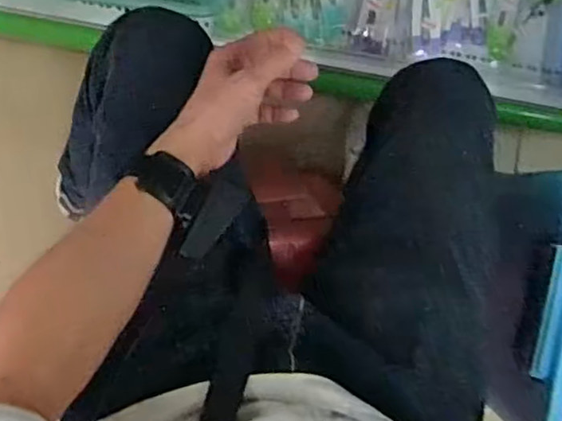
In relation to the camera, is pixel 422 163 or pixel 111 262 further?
pixel 422 163

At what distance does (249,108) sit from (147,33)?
0.554 ft

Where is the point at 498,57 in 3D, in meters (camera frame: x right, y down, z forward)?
(0.329, -0.238, 0.967)

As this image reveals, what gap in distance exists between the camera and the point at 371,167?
75.3cm

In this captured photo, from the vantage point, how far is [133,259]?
471 mm

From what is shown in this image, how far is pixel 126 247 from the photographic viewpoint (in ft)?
1.529

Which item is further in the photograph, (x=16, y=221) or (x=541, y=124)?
(x=541, y=124)

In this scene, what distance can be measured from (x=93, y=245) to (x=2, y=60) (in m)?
0.614

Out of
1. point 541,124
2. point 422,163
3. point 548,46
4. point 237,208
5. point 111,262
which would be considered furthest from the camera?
point 541,124

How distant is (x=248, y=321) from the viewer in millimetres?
501

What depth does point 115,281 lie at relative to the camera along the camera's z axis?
0.460 meters

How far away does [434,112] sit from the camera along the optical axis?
716mm

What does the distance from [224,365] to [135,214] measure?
0.130m

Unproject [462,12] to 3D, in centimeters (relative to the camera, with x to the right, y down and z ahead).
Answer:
(26.8, -29.8, 92.9)

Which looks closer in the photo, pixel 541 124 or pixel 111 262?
pixel 111 262

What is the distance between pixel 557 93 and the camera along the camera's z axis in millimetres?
958

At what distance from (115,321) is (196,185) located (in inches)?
4.72

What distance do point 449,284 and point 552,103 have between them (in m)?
0.400

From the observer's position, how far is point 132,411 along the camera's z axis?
0.472 m

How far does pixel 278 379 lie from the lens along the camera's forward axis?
0.491 meters

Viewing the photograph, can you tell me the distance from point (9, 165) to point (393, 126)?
0.601 meters

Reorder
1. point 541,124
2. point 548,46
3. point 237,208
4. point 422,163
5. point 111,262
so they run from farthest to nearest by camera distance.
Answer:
point 541,124 → point 548,46 → point 422,163 → point 237,208 → point 111,262

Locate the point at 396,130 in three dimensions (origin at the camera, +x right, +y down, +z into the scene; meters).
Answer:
(0.130, -0.095, 0.728)
